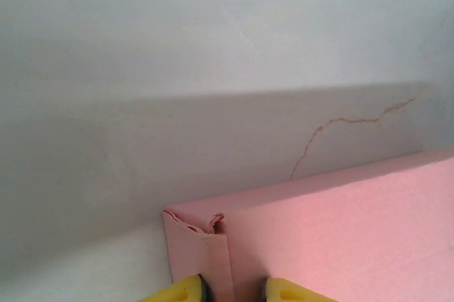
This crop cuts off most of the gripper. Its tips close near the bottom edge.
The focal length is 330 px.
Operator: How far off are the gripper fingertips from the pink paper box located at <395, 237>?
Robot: 6.0 centimetres
